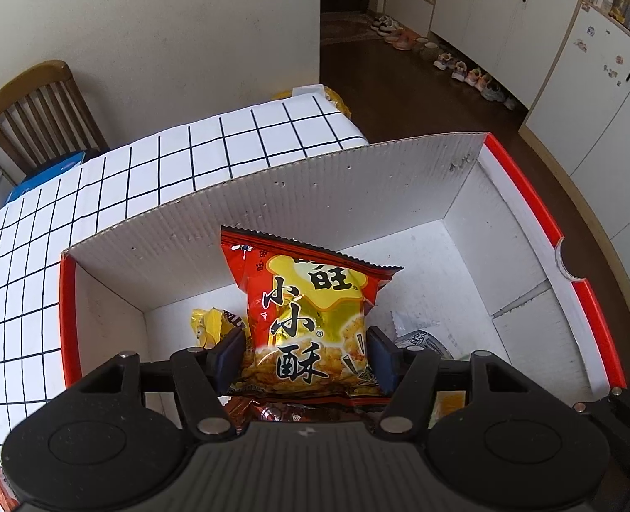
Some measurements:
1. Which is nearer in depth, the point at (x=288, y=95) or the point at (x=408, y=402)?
the point at (x=408, y=402)
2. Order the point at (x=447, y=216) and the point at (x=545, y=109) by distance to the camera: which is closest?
the point at (x=447, y=216)
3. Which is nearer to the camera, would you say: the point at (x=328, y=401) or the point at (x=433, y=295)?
the point at (x=328, y=401)
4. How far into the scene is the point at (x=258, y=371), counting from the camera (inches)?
~5 inches
